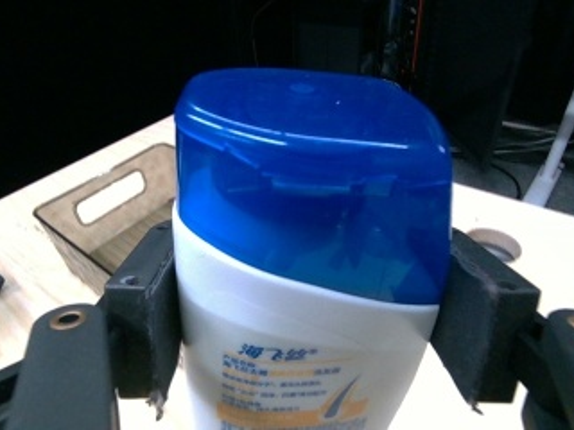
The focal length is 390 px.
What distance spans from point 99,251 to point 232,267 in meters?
0.40

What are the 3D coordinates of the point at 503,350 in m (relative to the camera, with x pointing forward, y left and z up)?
(0.072, -0.039, -0.024)

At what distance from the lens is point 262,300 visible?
0.07m

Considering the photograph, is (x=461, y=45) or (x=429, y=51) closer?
(x=461, y=45)

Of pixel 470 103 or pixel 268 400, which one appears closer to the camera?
pixel 268 400

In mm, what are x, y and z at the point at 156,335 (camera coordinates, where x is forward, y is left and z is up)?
(71, 24, -22)

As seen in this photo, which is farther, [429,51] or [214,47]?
[429,51]

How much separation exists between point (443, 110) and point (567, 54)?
617mm

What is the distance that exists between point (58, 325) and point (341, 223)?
49 mm

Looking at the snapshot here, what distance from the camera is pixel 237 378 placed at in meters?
0.07

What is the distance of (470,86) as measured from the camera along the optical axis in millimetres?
1497

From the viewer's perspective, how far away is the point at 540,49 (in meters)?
1.84

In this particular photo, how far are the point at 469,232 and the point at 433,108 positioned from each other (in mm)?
1624

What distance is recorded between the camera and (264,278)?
0.211ft

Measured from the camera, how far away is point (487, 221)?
40.6cm

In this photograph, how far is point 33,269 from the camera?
40.1 cm

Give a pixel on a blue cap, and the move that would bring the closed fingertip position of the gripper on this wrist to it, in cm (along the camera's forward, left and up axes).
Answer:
(314, 180), offset (-5.4, -0.2, 1.2)

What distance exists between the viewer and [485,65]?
4.569ft
